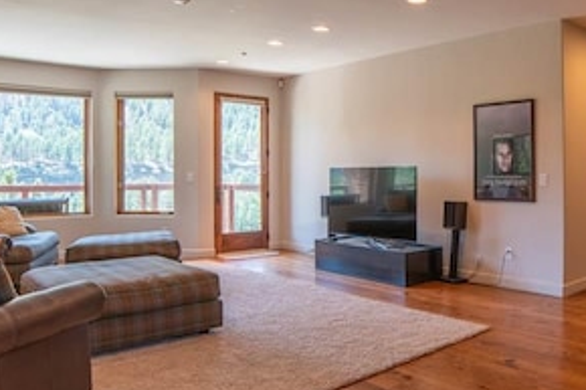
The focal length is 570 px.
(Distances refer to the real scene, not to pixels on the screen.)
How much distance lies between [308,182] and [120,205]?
8.37 feet

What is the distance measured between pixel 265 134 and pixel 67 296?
5.84 m

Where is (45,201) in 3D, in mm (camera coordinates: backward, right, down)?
(-7806, -3071, 37)

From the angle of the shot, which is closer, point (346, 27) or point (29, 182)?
point (346, 27)

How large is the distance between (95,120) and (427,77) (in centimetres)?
463

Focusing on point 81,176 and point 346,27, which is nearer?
point 346,27

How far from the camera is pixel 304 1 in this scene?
4455mm

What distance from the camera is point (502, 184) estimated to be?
17.6ft

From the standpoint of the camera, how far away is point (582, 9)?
4345mm

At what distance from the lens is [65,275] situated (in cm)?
428

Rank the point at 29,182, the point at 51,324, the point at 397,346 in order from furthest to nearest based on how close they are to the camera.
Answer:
the point at 29,182 > the point at 397,346 > the point at 51,324

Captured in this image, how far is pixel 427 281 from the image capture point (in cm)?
580

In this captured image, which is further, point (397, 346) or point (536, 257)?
point (536, 257)

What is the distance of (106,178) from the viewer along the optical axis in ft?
26.7

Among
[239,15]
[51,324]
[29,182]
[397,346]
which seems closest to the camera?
[51,324]

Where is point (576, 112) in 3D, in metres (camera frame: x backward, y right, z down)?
(-4.99, 2.71, -0.79)

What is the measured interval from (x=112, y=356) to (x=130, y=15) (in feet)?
9.39

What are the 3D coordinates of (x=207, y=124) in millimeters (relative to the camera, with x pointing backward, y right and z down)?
(-7906, -1104, -991)

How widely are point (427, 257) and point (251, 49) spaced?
3.06 m

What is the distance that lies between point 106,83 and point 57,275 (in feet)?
14.6

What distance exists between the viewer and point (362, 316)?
14.8ft

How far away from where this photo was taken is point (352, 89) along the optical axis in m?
7.17

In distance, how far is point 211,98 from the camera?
794 cm
